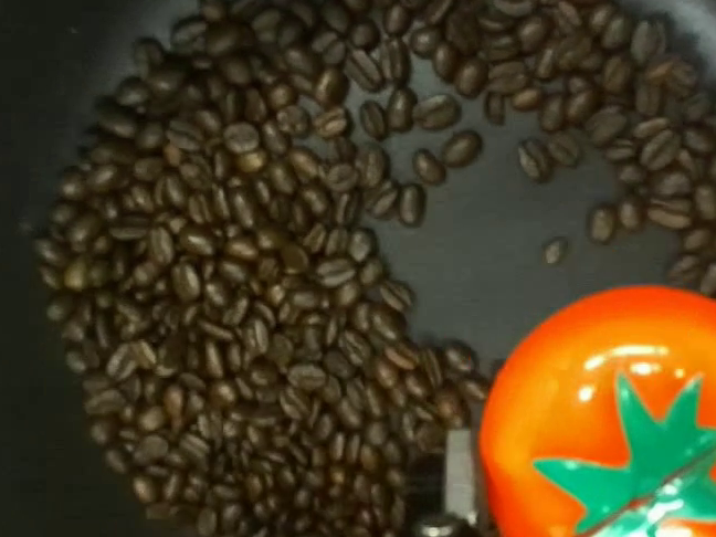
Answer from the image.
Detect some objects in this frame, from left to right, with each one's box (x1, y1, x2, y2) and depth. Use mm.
- brown coffee bean: [313, 106, 349, 139], 235 mm
- brown coffee bean: [345, 49, 385, 93], 228 mm
- brown coffee bean: [359, 99, 389, 141], 231 mm
- brown coffee bean: [386, 86, 418, 133], 230 mm
- brown coffee bean: [397, 183, 425, 228], 239 mm
- brown coffee bean: [408, 25, 443, 59], 225 mm
- brown coffee bean: [412, 149, 448, 186], 235 mm
- brown coffee bean: [413, 94, 461, 130], 230 mm
- brown coffee bean: [431, 41, 462, 83], 223 mm
- brown coffee bean: [441, 130, 483, 168], 232 mm
- brown coffee bean: [452, 57, 489, 98], 226 mm
- brown coffee bean: [517, 138, 554, 182], 230 mm
- brown coffee bean: [587, 206, 617, 244], 233 mm
- brown coffee bean: [617, 196, 645, 232], 230 mm
- brown coffee bean: [639, 129, 681, 171], 220 mm

